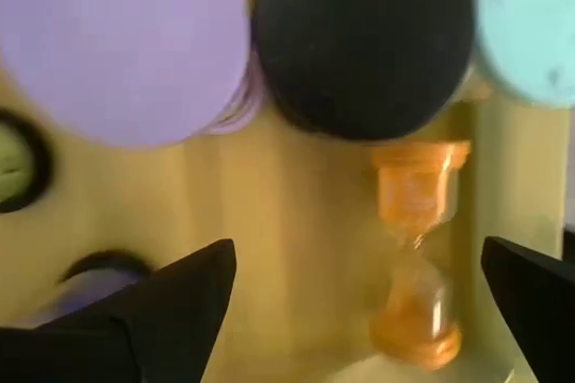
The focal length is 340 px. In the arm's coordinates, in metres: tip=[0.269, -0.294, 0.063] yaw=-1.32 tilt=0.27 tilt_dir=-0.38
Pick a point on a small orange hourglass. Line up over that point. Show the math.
Small orange hourglass: pixel (419, 255)
Going straight down, the gripper lands at: (332, 209)
Offset right in the picture ~ 0.042 m
Offset up in the picture ~ -0.022 m
Picture right, in the arm's axes = (cos(yaw), sin(yaw)) = (cos(-1.32), sin(-1.32)) = (0.248, -0.969)
Picture up, in the arm's axes = (-sin(yaw), cos(yaw)) = (0.969, 0.248)
Move = offset right * picture right + offset up * picture up = 0.042 * (0.248, -0.969) + (-0.022) * (0.969, 0.248) = (-0.011, -0.046) m
Goal = tip + move = (0.269, -0.294) + (-0.011, -0.046) = (0.258, -0.340) m
Distance to move = sqrt((-0.011)**2 + (-0.046)**2) = 0.047 m
Already lined up (within 0.02 m)? 0.047 >= 0.02, so no
